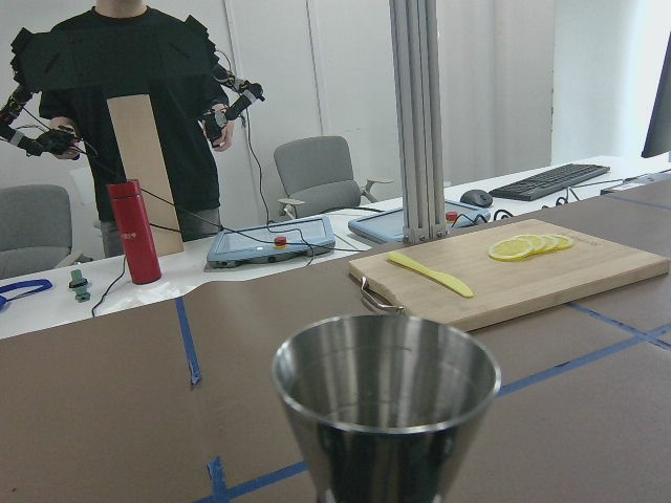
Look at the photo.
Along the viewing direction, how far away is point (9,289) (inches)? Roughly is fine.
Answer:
Approx. 45 inches
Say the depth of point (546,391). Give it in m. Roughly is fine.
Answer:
Approx. 0.40 metres
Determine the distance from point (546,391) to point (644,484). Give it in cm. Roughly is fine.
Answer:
Approx. 11 centimetres
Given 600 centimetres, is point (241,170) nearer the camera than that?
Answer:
Yep
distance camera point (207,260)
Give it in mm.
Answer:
Approx. 1107 millimetres
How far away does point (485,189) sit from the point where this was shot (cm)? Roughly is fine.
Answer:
Approx. 152 centimetres
